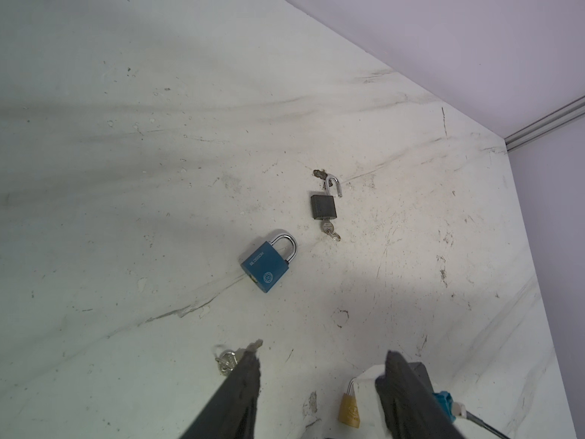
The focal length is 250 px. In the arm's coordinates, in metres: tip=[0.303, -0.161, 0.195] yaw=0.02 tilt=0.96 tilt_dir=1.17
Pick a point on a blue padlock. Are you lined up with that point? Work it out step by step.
Blue padlock: at (266, 265)
Going straight down, the gripper lands at: (226, 346)
Error right in the image ≈ 0.026 m
Error up in the image ≈ 0.070 m
Image right, in the arm's axes = (cos(yaw), sin(yaw)) = (cos(0.02), sin(0.02)) = (1.000, 0.020)
Image up, in the arm's axes = (-sin(yaw), cos(yaw)) = (-0.020, 1.000)
Move = error right · image right + error up · image up = 0.026 · (1.000, 0.020) + 0.070 · (-0.020, 1.000) = (0.025, 0.071) m
New position = tip + move = (0.303, -0.161) + (0.025, 0.071) = (0.328, -0.090) m
Length of the move = √(0.025² + 0.071²) = 0.075 m
Lined up (within 0.02 m)? 0.075 ≥ 0.02, so no
